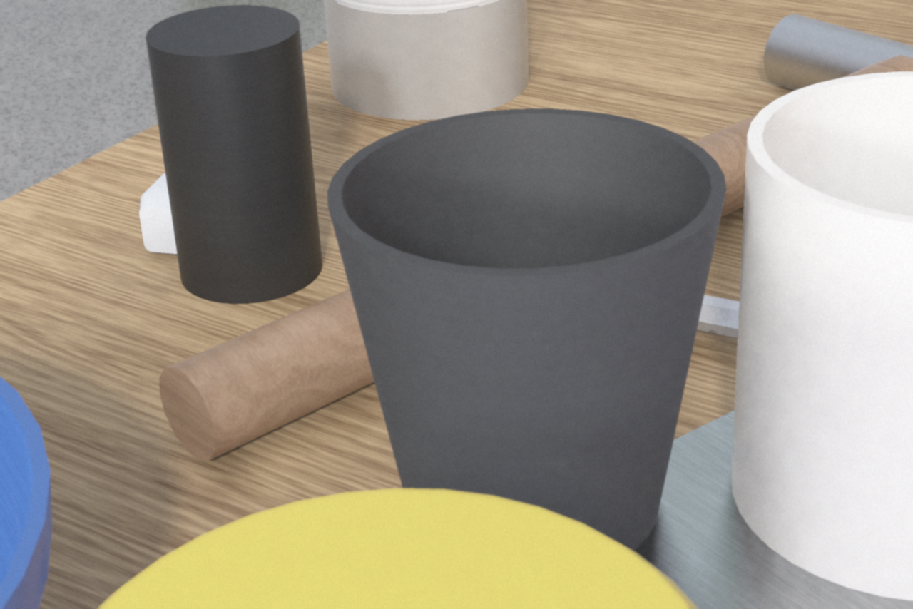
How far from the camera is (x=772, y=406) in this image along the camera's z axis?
0.333 m

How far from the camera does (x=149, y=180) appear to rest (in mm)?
544

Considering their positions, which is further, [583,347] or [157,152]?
[157,152]

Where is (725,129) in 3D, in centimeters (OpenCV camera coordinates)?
(8.4, -5.5, 49.8)

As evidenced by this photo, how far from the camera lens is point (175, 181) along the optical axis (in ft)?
1.484

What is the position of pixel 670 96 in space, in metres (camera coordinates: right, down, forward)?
(0.079, -0.077, 0.589)

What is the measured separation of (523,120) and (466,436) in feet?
0.266

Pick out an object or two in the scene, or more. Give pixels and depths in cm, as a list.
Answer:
- cup (532, 343): 30.2 cm

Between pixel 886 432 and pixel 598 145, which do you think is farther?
pixel 598 145

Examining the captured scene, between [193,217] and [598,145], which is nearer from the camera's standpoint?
[598,145]

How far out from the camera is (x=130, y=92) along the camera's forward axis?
233.4 centimetres

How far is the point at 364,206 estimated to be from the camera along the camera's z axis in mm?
344

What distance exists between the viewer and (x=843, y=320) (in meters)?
0.308

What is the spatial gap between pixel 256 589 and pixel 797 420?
0.601 ft

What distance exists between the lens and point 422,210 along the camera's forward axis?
0.361 m

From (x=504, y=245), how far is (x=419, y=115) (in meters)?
0.216

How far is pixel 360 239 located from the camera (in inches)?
12.15

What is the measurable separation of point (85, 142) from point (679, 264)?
195.7 cm
